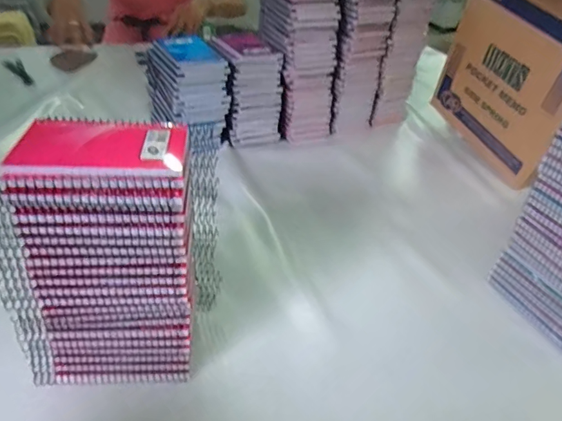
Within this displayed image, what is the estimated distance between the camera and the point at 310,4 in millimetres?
748

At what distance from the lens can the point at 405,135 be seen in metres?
0.976

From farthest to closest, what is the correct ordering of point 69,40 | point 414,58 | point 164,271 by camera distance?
1. point 69,40
2. point 414,58
3. point 164,271

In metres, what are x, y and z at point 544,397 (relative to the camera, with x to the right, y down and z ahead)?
(0.287, 0.204, 0.503)

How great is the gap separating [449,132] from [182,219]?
77.5cm

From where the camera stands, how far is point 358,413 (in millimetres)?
457

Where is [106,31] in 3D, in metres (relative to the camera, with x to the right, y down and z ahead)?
(-0.542, -0.554, 1.411)

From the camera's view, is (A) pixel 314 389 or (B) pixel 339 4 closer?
(A) pixel 314 389

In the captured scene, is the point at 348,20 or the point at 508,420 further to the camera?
the point at 348,20

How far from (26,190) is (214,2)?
112.2cm

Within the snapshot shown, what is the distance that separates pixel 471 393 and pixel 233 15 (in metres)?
1.233

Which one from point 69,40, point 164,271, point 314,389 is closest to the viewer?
point 164,271

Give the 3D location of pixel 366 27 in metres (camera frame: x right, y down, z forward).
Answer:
(0.151, -0.324, 0.812)

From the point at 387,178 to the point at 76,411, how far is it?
64.2cm

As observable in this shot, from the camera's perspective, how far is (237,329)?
0.531m

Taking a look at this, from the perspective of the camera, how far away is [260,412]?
1.458 feet

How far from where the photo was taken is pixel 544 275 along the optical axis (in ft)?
1.807

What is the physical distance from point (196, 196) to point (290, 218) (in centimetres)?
28.2

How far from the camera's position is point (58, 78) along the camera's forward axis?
0.986 m

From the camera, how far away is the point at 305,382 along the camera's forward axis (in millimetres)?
476

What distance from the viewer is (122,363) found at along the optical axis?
45.0 centimetres

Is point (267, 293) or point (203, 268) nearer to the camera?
point (203, 268)

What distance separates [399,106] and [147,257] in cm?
74.5
